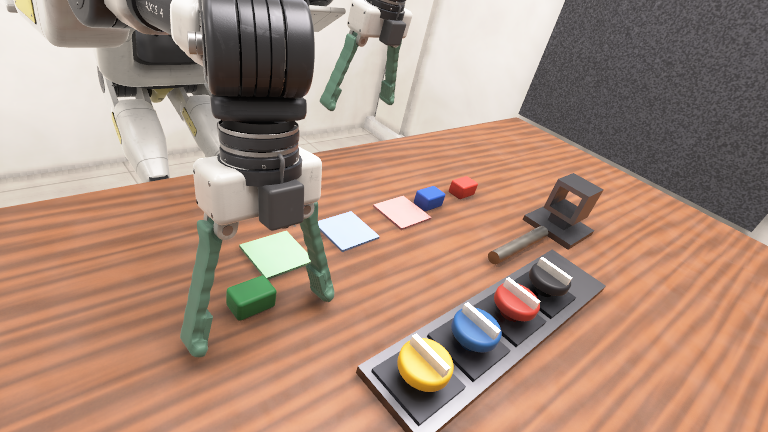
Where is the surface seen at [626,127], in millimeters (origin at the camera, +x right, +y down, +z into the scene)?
(1003, -366, 1789)

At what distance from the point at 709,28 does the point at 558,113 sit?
607 mm

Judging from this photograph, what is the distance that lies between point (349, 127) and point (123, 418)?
2.723m

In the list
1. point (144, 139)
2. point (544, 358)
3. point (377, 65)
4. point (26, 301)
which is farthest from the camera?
point (377, 65)

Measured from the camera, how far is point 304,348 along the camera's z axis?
0.434 metres

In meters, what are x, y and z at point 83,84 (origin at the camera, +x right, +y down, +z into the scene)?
(-1.247, -0.546, 1.796)

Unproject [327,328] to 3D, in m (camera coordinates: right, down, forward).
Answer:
(-0.060, 0.120, 0.461)

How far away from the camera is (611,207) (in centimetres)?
86.4

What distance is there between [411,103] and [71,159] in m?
1.841

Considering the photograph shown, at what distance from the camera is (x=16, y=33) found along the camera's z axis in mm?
1572

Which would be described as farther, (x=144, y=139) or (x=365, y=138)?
(x=365, y=138)

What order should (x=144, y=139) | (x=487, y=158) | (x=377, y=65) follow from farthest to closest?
(x=377, y=65)
(x=144, y=139)
(x=487, y=158)

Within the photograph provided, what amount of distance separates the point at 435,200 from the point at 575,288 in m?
0.241

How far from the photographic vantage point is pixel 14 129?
5.662 ft

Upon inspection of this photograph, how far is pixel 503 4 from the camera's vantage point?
2.164 m

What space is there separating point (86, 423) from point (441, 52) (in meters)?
2.503

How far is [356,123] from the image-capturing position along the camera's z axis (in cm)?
298.0

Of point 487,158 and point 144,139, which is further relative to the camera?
point 144,139

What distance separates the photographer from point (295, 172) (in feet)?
1.166

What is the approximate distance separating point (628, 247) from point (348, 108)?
2335mm

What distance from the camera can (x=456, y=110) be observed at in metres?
2.529

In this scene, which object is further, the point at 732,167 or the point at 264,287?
the point at 732,167

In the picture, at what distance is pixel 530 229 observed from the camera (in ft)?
2.376
